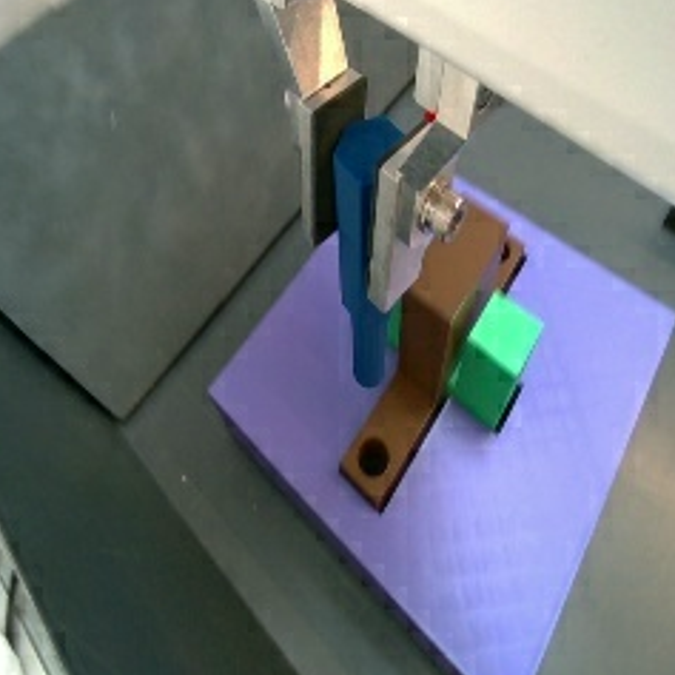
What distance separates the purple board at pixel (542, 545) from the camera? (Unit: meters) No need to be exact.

0.25 meters

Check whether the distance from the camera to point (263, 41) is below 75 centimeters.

yes

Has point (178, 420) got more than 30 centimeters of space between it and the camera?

yes

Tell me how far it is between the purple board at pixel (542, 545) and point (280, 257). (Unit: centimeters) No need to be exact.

28 centimeters

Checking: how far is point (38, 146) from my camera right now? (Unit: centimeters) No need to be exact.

32 centimeters

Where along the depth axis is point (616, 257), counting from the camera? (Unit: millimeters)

390 millimeters

